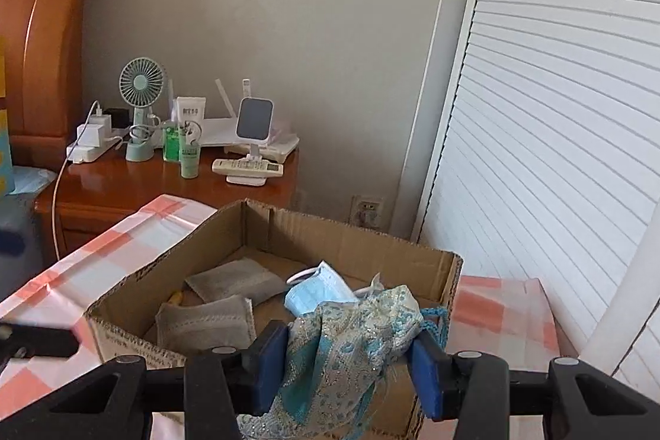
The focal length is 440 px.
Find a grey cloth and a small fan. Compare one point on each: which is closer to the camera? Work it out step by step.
Grey cloth: pixel (246, 278), depth ≈ 42.4 cm
Small fan: pixel (144, 77), depth ≈ 78.2 cm
Depths: 42.4 < 78.2
Closer: grey cloth
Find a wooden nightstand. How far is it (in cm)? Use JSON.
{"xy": [108, 189], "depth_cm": 71.8}
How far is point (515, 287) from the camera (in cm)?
54.6
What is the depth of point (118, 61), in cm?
91.7
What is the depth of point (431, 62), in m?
0.980
